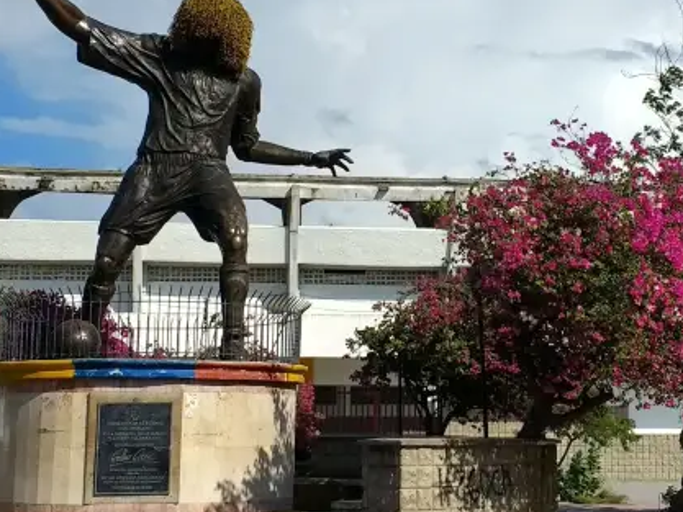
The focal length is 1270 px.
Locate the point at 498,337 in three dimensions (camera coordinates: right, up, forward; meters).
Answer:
(1.52, -0.79, 12.28)

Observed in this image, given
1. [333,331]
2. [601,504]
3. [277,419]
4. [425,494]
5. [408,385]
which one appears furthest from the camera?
[333,331]

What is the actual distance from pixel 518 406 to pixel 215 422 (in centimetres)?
667

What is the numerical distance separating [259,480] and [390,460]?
87.6 inches

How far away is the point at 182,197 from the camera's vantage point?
1325cm

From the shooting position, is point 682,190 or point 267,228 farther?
point 267,228

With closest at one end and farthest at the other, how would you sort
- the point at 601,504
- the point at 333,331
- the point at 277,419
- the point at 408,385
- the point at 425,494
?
the point at 425,494 → the point at 277,419 → the point at 408,385 → the point at 601,504 → the point at 333,331

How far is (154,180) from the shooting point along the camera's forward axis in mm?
13206

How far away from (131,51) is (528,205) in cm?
450

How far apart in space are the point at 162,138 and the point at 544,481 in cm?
521

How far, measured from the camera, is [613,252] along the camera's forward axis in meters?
11.2

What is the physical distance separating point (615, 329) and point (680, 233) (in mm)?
1124

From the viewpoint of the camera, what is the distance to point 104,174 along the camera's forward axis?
33.2 meters

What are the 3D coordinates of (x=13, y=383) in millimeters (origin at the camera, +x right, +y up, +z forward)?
(-3057, -1188, 12186)

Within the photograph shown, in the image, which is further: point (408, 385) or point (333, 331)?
point (333, 331)

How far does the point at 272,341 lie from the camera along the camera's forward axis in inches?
522

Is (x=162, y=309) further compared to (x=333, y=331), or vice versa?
(x=333, y=331)

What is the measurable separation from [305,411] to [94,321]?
6.21 m

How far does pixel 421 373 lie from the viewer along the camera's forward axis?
18.9 metres

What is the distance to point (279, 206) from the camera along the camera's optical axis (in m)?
34.0

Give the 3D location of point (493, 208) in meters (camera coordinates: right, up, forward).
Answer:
(1.43, 0.45, 11.86)

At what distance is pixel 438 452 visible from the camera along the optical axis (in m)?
10.5

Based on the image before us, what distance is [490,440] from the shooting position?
11.0m
